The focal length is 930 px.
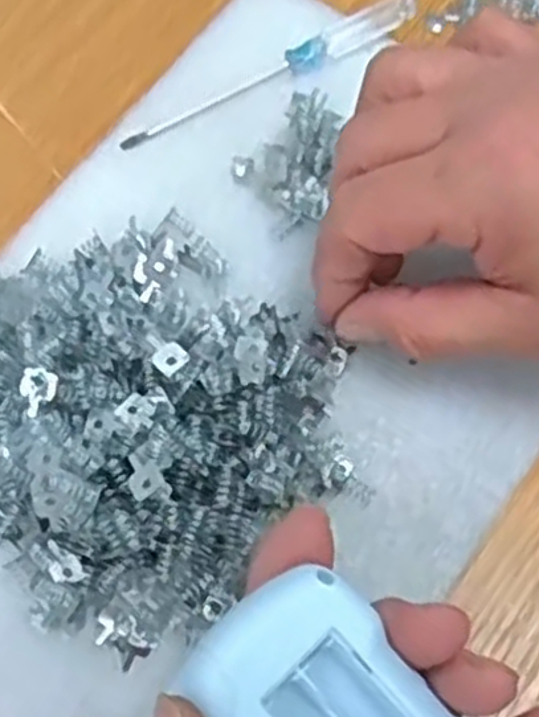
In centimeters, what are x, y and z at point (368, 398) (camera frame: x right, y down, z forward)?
(3.2, 1.3, 30.0)

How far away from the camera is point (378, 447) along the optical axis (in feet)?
0.966

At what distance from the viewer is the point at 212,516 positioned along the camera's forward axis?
10.30 inches

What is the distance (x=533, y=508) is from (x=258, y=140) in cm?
16.0

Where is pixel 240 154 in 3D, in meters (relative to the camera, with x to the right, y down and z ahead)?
(-0.011, -0.072, 0.342)

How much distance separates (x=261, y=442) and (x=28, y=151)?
0.518 feet

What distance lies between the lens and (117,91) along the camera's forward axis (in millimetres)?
370

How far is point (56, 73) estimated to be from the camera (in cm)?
37.3

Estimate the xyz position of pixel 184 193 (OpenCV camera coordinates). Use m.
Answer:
(-0.030, -0.056, 0.331)

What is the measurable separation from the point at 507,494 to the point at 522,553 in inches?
0.75

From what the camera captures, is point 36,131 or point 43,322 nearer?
point 43,322

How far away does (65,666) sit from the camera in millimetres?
260

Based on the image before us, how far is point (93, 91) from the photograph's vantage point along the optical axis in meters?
0.370

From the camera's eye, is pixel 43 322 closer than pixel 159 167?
Yes

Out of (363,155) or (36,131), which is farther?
(36,131)

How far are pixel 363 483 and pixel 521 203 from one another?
9.6 centimetres

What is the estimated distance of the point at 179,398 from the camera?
0.278m

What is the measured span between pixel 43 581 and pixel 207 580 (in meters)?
0.048

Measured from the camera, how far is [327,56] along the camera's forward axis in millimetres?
360

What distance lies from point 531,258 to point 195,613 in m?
0.134

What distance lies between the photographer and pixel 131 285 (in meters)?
0.309
